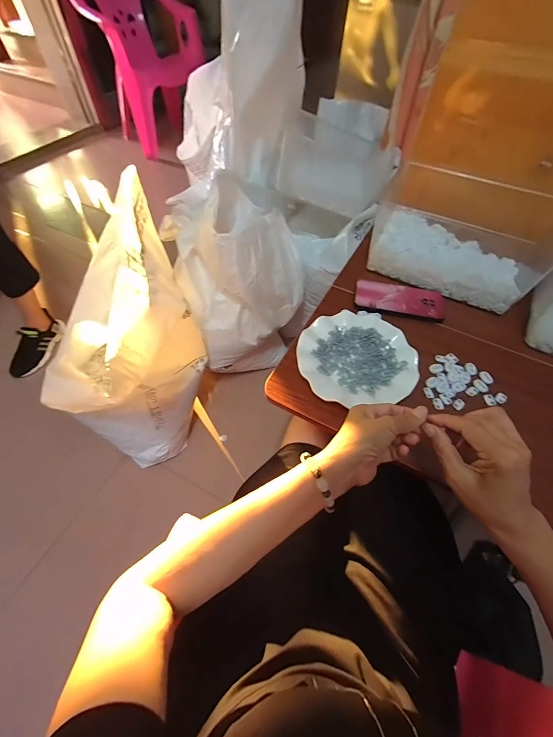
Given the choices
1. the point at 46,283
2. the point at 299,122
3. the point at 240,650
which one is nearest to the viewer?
the point at 240,650

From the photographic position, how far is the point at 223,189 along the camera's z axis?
777 mm

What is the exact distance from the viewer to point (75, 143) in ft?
6.947

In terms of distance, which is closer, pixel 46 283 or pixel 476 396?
pixel 476 396

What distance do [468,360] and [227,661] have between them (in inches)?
21.45

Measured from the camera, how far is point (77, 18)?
1.760 meters

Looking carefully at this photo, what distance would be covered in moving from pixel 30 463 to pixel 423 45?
1620mm

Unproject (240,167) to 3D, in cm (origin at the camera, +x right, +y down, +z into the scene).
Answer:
(-10.9, -60.9, 95.2)

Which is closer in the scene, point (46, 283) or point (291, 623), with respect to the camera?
point (291, 623)

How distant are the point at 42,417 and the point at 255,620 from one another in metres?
1.163

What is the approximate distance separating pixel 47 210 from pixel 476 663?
229.2cm

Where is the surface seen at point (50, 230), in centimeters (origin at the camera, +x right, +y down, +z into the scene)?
(-109.9, -67.1, 153.1)

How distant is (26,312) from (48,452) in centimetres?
51.9

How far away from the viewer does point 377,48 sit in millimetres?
1371

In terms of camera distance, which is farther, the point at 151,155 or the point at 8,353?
the point at 151,155

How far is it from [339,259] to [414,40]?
1.522ft

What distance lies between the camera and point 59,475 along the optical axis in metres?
1.183

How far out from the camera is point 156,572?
280 millimetres

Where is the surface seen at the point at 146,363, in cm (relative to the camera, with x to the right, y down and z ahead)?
(-25.6, -0.9, 61.7)

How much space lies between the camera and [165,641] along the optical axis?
237 mm

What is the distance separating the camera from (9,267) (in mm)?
927

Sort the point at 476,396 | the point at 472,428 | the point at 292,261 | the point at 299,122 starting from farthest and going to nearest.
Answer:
the point at 299,122, the point at 292,261, the point at 476,396, the point at 472,428

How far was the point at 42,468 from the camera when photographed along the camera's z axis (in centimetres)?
114.4
